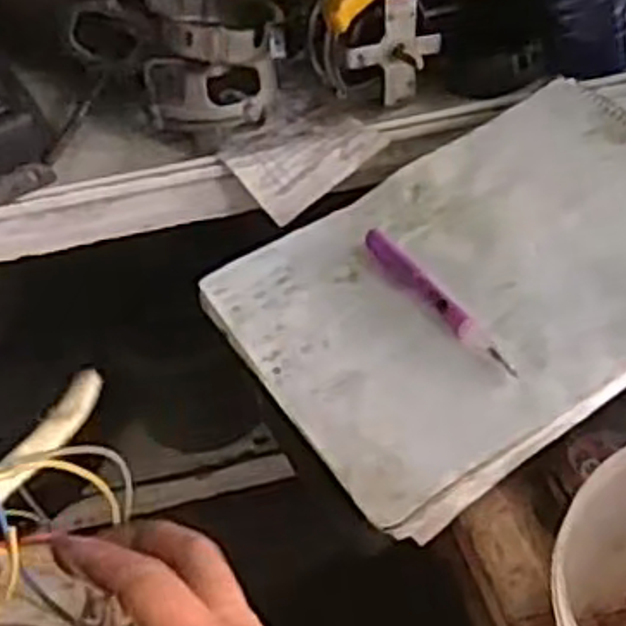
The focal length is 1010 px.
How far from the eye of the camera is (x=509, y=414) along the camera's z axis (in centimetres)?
52.9

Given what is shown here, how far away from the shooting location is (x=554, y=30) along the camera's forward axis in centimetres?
71.8

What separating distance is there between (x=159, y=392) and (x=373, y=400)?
46.3 centimetres

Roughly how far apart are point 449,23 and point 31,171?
0.354 metres

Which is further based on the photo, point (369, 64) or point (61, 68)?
point (61, 68)

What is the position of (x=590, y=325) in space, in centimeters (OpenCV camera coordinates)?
(15.8, 0.7, 56.0)

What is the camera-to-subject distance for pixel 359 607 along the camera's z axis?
99.1 cm

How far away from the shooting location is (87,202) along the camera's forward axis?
29.16 inches

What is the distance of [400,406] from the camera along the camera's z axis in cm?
55.8

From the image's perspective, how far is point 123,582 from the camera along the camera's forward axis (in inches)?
14.24

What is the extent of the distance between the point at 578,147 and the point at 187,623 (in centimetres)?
44.2

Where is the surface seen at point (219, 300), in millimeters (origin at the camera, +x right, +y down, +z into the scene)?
(-57, -8, 648)

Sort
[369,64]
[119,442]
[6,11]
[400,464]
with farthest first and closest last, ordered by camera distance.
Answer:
[119,442]
[6,11]
[369,64]
[400,464]

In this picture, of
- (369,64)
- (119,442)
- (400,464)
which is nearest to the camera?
(400,464)

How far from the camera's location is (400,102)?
29.08 inches

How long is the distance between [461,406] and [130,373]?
0.505 metres

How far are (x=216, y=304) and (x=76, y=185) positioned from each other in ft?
0.514

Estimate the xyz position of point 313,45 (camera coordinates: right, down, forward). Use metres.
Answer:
(0.001, -0.195, 0.740)

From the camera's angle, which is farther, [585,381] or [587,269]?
[587,269]

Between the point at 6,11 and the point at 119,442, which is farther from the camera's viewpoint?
the point at 119,442

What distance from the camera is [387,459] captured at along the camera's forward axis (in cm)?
53.6

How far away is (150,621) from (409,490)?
0.201m

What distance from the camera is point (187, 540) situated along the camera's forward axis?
0.385 meters
